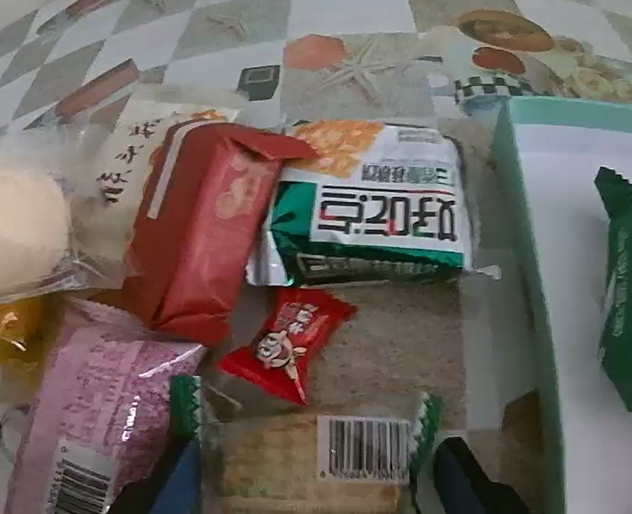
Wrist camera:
Question: Point to the pink packet. Not visible? Then just say "NOT_FOUND".
Answer: (89, 429)

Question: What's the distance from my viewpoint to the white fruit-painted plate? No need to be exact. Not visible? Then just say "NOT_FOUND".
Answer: NOT_FOUND

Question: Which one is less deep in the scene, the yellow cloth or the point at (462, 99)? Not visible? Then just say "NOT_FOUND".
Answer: NOT_FOUND

Question: From this vantage point, how far off is the small red candy? No need to be exact. Not visible? Then just say "NOT_FOUND".
Answer: 118 mm.

Question: please estimate depth for the green-and-white packet @ (367, 210)
No need to be exact. Not visible? Then just say "NOT_FOUND".
Answer: 120 mm.

Question: How far back from the lens is the mint tray? No need to be exact. Not visible? Then just say "NOT_FOUND".
Answer: 109 mm.

